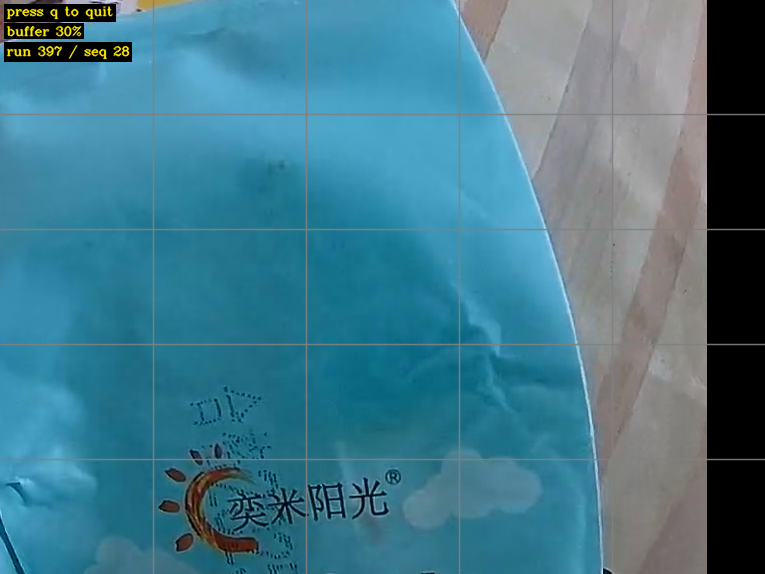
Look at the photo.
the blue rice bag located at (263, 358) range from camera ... 7.8cm
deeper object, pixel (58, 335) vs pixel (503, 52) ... pixel (503, 52)
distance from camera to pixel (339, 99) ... 8.2cm
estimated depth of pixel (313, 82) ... 8.2cm
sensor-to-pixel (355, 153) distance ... 8.0cm
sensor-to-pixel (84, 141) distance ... 8.0cm
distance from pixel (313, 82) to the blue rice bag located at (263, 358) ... 3.8cm
